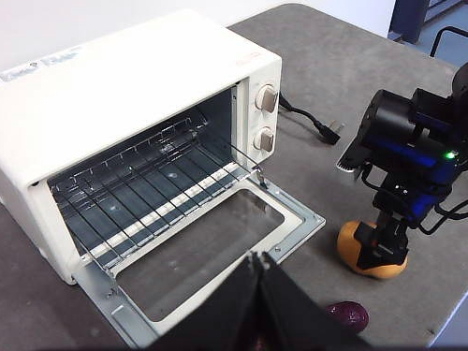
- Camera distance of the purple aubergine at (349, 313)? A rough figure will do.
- 19 inches or so.
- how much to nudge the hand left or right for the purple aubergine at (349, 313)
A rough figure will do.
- Probably 4 inches to the right.
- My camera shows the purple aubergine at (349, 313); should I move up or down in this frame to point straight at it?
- Down from the camera's view.
